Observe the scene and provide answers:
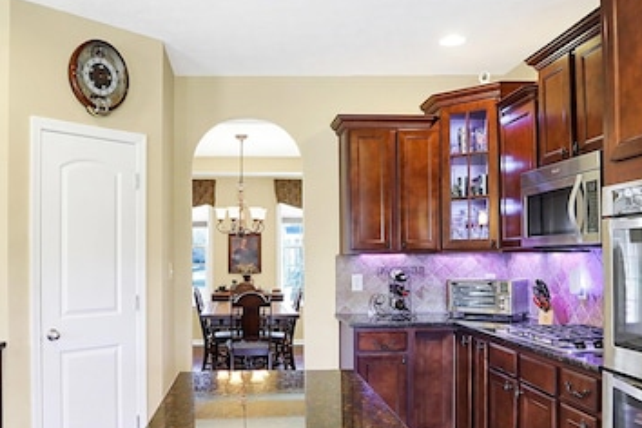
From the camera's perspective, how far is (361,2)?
3243 millimetres

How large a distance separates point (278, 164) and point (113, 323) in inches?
223

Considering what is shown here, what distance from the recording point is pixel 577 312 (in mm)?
3468

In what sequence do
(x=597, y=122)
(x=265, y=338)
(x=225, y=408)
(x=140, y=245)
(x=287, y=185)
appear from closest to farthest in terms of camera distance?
1. (x=225, y=408)
2. (x=597, y=122)
3. (x=140, y=245)
4. (x=265, y=338)
5. (x=287, y=185)

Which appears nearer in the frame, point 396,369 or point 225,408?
point 225,408

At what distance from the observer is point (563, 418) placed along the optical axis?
8.11 feet

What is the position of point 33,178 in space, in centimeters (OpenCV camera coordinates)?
(-161, -20, 289)

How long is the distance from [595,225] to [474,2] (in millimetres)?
1464

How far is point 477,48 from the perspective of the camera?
4031mm

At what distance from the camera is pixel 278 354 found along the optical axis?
580 cm

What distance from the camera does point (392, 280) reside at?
4278 millimetres

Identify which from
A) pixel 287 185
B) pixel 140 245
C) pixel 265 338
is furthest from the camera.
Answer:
pixel 287 185

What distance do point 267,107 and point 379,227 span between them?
1311 millimetres

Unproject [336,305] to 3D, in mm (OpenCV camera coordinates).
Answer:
(106, 733, 4279)

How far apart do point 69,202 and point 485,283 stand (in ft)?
9.39

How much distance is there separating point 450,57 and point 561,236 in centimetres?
172

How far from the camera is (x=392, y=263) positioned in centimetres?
434

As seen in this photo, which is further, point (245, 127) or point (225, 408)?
point (245, 127)

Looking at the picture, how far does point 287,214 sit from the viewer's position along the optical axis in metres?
9.12

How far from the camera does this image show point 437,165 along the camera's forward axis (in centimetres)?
411

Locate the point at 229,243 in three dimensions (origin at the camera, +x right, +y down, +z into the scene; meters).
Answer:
(-1.56, 0.52, 8.96)

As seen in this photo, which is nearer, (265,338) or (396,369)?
(396,369)

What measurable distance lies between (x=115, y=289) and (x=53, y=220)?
1.86 feet
